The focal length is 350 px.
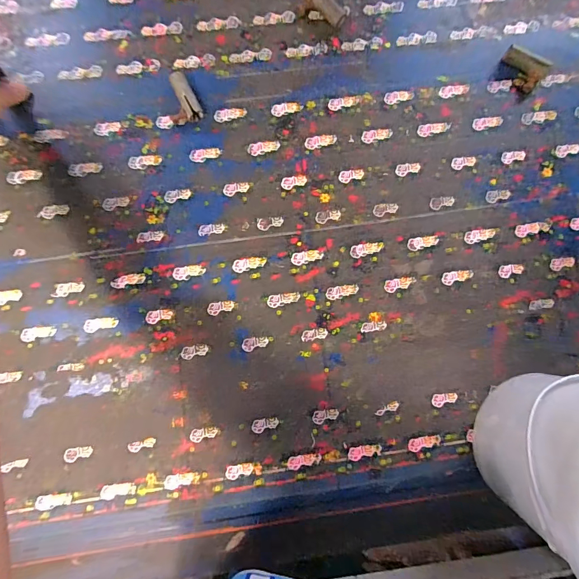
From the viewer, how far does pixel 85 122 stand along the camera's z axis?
0.465 metres

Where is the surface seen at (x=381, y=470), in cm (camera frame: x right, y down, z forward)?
(11.5, 22.7, 44.3)

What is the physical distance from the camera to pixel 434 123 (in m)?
0.487

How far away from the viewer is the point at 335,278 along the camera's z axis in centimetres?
45.9

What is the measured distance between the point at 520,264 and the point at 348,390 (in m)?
0.284

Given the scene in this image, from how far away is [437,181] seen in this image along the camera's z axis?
1.572 ft

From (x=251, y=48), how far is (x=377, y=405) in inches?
19.94

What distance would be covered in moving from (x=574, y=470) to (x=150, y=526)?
0.451m

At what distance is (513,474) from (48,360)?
54.1 centimetres

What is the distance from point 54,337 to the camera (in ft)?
1.441

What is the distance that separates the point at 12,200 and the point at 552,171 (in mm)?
720

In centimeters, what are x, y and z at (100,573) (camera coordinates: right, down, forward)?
(-23.2, 34.9, 43.5)

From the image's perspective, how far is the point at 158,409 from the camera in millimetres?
440

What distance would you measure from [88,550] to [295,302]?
0.392m

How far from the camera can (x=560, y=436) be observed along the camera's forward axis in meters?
0.317

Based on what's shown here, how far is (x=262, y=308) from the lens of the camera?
0.453 meters

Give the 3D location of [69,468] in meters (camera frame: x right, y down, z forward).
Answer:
(-0.267, 0.217, 0.429)

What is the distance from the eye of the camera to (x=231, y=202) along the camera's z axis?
46.4 centimetres
